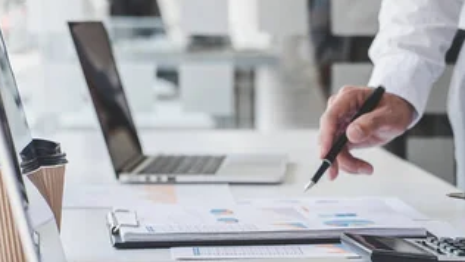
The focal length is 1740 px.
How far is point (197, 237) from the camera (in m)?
1.303
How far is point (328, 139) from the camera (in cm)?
154.9
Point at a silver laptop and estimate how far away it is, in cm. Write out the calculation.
Location: (130, 137)
Endpoints: (69, 30), (277, 183)
Apparent size = √((277 − 69)² + (183 − 30)²) = 258 px
Real size ≈ 25.5 cm
Distance = focal length × real size / apparent size = 1740 × 25.5 / 258 = 172.0 cm
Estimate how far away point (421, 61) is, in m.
1.684
